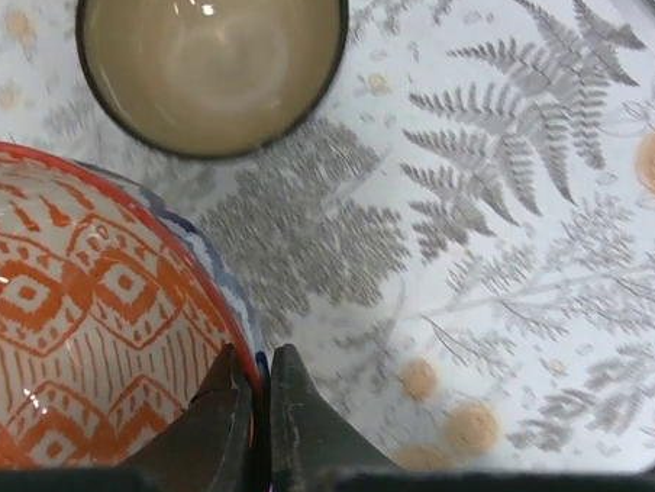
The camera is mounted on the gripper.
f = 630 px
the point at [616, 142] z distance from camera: 0.343 m
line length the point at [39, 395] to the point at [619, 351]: 0.295 m
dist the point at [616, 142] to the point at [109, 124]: 0.272 m
